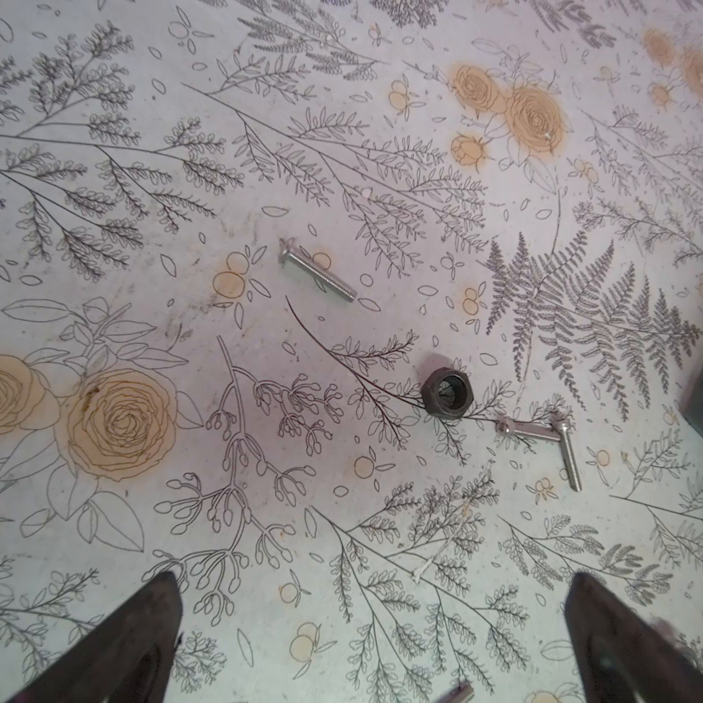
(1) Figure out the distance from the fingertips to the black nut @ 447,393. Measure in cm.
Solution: About 10.6 centimeters straight-line.
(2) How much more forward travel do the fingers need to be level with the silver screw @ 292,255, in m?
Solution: I'd say 0.117 meters.
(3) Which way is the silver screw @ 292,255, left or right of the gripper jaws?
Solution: Left, that's it.
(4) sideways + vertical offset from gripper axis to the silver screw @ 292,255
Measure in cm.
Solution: It's 3.9 centimeters to the left and 4.9 centimeters up in the gripper's frame.
